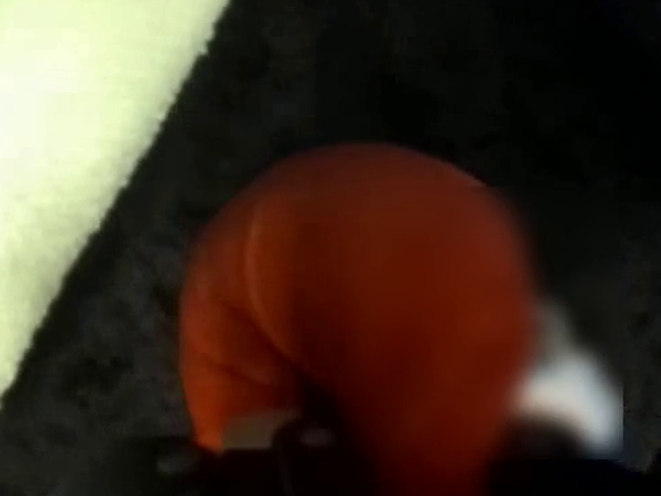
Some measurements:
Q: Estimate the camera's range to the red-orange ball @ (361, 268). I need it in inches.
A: about 5.7 inches
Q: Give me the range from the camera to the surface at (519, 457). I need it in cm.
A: about 13.2 centimetres
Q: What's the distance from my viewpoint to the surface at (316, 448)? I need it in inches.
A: about 5.0 inches
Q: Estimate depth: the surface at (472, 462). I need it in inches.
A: about 5.3 inches
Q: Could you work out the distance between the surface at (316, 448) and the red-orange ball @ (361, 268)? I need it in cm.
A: about 3.0 centimetres
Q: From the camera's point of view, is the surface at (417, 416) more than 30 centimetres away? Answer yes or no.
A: no
